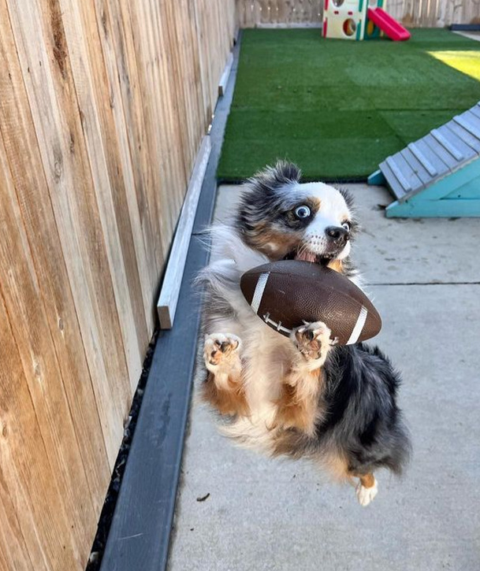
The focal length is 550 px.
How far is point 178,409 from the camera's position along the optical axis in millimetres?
2664

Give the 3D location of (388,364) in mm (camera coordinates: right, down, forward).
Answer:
(649, 345, 2387)

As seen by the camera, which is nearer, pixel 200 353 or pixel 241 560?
pixel 241 560

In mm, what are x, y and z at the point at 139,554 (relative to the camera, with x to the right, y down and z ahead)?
(-361, 974, 1964)

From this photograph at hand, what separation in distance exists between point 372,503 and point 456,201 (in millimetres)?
3166

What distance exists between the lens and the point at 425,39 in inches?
507

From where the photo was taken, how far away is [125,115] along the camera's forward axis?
2.61m

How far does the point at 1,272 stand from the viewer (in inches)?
50.7

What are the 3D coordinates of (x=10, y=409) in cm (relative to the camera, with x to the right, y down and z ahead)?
(-54, 30, 130)

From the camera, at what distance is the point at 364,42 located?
12.9 metres

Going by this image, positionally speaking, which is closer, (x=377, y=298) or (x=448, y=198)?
(x=377, y=298)

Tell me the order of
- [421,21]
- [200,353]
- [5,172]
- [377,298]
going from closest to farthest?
1. [5,172]
2. [200,353]
3. [377,298]
4. [421,21]

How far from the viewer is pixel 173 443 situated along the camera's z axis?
8.10ft

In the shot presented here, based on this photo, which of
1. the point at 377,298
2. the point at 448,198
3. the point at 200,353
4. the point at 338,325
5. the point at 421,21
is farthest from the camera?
the point at 421,21

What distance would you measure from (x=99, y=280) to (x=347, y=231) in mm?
944

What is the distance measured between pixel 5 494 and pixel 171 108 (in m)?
3.19

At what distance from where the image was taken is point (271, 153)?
19.5ft

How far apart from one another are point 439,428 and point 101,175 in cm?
187

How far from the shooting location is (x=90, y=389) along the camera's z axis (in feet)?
6.31

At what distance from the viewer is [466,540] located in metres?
2.02

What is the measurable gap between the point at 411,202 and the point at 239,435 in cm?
308

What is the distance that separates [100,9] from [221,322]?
1367 millimetres

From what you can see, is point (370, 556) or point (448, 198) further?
point (448, 198)
